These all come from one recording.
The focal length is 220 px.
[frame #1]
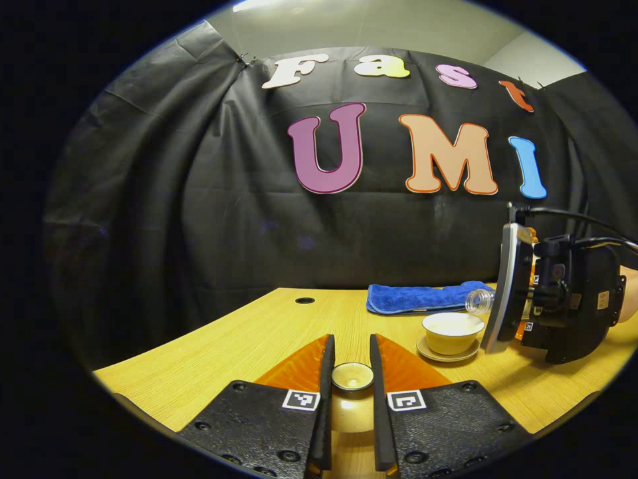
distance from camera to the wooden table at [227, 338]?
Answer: 30.2 cm
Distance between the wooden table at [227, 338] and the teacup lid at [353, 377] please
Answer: 28.4 cm
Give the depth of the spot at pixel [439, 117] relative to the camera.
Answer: 52.1 cm
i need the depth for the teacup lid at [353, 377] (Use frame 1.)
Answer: 10.1 cm
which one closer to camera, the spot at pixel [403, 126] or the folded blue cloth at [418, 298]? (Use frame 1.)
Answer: the folded blue cloth at [418, 298]
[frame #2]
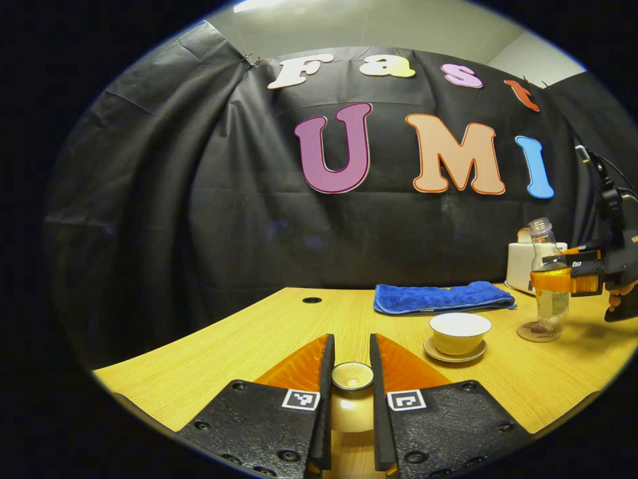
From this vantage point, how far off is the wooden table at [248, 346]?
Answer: 28.2 cm
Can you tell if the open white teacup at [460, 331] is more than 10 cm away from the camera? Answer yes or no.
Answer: yes
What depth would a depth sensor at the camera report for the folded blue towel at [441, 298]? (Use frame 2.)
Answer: 38.2 cm
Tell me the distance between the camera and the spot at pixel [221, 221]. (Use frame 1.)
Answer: 63.1 cm
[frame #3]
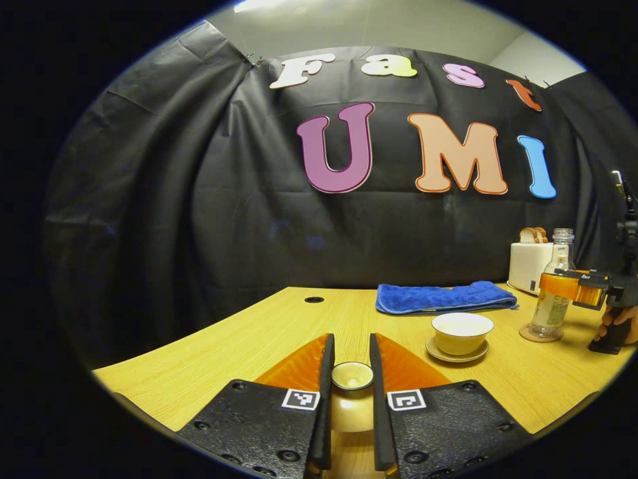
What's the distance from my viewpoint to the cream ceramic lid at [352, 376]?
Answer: 10.0 cm
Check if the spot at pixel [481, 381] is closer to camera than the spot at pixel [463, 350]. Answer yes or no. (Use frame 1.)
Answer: yes
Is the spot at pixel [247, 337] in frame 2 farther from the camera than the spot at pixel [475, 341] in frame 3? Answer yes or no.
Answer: yes
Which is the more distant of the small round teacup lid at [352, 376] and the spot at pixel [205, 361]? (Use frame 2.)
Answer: the spot at pixel [205, 361]
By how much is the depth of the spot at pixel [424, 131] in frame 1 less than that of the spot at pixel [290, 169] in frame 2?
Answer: 16.0 cm
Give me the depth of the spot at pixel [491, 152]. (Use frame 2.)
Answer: 46.7 cm
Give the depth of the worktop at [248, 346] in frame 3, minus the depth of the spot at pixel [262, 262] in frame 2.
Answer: -41.8 cm
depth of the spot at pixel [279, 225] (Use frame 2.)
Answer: 69.8 cm
